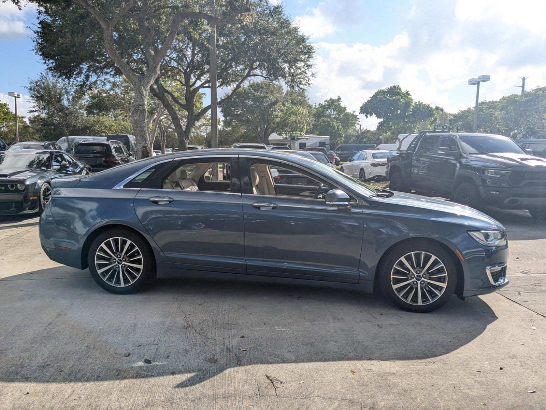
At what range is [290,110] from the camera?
49906mm

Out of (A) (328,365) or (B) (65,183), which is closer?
(A) (328,365)

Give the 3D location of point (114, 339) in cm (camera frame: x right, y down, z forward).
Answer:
(-133, 114, 363)

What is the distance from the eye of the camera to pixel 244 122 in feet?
178

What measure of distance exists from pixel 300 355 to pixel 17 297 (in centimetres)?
320

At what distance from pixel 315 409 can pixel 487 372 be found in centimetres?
142

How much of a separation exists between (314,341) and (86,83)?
21.3 metres

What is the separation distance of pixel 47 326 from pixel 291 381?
2.33 m

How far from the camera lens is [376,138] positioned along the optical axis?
76.6 meters

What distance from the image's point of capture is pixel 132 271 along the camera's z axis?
4.63m

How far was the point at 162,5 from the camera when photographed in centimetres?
1540

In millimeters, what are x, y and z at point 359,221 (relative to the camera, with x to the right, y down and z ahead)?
(854, 160, 4246)

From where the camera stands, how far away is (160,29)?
1772 cm

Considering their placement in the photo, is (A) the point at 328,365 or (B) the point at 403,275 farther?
(B) the point at 403,275

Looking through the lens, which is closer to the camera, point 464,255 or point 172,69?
point 464,255

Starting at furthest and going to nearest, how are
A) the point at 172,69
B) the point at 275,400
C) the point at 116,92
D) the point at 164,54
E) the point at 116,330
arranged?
1. the point at 116,92
2. the point at 172,69
3. the point at 164,54
4. the point at 116,330
5. the point at 275,400

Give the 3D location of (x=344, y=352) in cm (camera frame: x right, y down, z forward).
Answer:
(58, 119, 347)

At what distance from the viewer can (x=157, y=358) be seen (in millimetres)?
3336

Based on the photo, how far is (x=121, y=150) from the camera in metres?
19.9

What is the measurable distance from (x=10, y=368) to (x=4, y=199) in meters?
6.95

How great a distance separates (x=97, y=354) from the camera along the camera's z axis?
133 inches

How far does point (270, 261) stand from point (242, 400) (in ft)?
5.62

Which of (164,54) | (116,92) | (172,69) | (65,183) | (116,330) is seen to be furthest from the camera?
(116,92)
